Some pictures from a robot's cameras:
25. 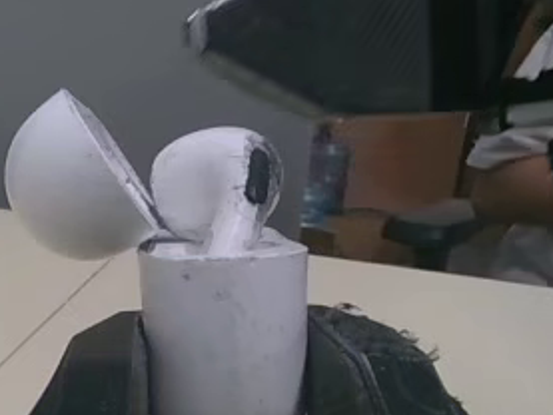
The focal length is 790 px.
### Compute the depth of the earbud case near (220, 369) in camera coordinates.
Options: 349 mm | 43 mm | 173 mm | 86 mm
86 mm

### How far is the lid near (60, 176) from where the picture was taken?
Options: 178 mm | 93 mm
93 mm

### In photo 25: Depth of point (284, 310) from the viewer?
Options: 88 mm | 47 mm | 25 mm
88 mm

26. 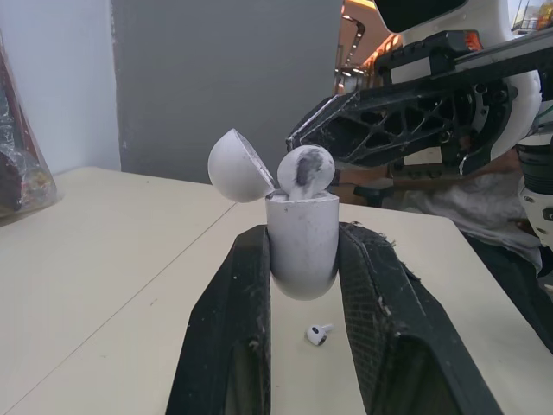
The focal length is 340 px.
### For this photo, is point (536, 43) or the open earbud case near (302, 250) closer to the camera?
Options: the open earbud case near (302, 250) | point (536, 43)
the open earbud case near (302, 250)

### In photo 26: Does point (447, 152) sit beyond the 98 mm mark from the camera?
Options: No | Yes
Yes

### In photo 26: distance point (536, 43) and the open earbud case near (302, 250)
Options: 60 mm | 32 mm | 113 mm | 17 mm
113 mm

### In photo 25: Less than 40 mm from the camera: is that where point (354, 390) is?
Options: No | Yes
No

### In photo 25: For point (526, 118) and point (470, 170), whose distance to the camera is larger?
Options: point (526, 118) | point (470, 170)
point (470, 170)

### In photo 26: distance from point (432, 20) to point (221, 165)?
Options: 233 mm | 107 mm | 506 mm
107 mm

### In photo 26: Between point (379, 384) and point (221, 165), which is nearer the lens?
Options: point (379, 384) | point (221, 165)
point (379, 384)

